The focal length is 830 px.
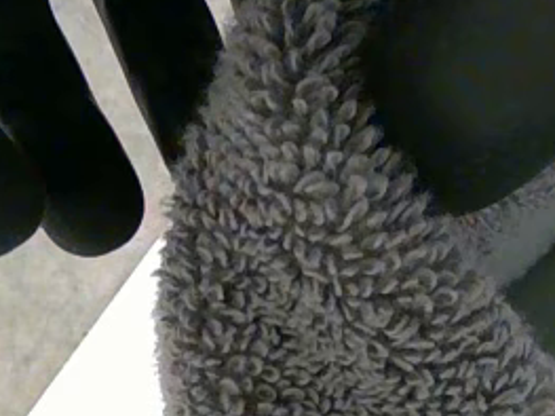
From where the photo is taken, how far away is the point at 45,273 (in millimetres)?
698

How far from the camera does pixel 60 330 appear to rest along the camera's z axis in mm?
702

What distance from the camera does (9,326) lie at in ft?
2.251

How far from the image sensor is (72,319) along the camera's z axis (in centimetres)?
70.6
